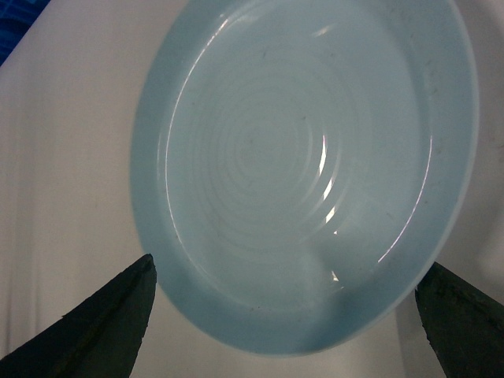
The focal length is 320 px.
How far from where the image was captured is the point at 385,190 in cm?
11.7

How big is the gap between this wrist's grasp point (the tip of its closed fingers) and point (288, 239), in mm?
43

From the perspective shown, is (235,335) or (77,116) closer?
(235,335)

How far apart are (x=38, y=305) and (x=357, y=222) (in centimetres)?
38.3

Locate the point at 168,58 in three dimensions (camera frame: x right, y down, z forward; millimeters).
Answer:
(-54, -84, 193)

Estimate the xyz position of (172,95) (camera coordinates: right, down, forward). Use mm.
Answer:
(-54, -65, 202)

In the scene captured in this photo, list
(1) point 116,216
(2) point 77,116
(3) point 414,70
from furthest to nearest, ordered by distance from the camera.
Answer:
1. (2) point 77,116
2. (1) point 116,216
3. (3) point 414,70

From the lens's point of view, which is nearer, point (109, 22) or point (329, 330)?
point (329, 330)

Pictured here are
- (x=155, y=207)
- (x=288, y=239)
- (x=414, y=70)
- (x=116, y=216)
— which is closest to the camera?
(x=414, y=70)

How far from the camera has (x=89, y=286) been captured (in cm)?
27.6

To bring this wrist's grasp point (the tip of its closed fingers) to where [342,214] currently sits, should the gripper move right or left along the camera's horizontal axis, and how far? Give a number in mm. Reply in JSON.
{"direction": "right", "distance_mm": 26}

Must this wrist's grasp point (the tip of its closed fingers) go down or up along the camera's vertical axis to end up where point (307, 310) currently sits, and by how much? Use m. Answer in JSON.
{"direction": "down", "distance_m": 0.025}

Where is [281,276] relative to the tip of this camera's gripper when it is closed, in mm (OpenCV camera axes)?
(2, 14, 43)

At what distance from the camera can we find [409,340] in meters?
0.109

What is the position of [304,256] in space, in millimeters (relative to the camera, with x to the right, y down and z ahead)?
(21, 27, 137)

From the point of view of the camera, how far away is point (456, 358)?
0.268 ft

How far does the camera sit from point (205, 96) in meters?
0.189

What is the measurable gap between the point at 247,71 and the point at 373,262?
116 millimetres

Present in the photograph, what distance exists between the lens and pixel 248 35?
6.66 inches

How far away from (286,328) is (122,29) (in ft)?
0.869

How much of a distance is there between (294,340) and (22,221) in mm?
424

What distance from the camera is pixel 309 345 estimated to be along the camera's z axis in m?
0.120

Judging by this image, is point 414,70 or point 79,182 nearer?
point 414,70

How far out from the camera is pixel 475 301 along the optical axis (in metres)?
0.078

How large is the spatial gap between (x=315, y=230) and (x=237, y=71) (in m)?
0.098

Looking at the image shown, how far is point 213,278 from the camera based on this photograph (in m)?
0.171

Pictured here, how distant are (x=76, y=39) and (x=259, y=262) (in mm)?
322
